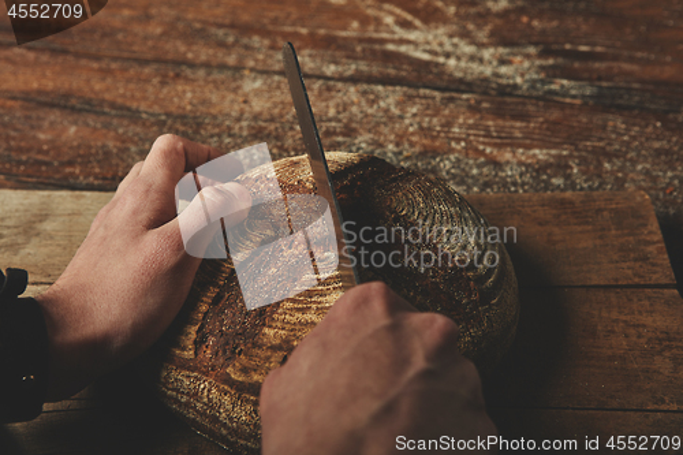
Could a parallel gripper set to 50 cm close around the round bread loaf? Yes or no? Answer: yes
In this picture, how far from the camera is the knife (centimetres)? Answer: around 34.6 cm
